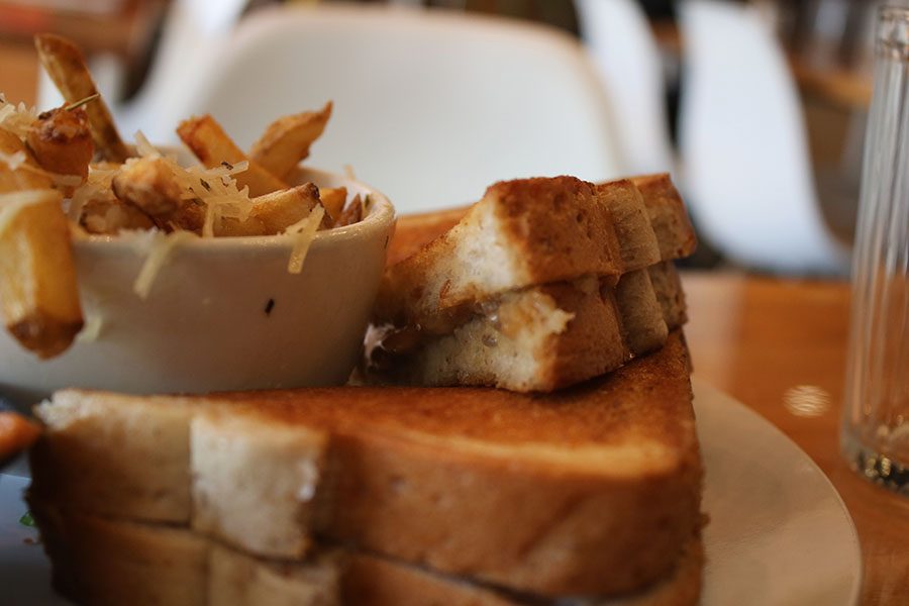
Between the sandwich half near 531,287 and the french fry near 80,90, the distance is 10 cm.
